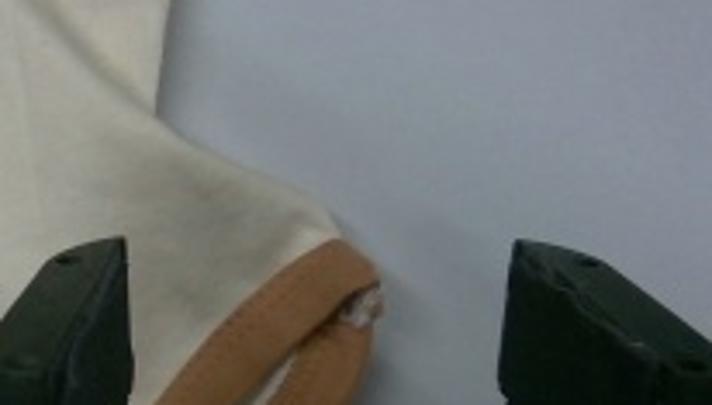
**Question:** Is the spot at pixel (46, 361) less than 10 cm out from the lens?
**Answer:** Yes

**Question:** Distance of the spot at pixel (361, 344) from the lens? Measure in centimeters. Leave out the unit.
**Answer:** 12.8

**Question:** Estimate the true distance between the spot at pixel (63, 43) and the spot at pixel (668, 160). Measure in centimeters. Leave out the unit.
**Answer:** 12.2

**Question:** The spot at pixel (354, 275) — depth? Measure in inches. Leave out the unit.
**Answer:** 5.1

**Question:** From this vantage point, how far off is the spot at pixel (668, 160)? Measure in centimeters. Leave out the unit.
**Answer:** 15.1

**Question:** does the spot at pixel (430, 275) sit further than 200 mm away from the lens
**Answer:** No

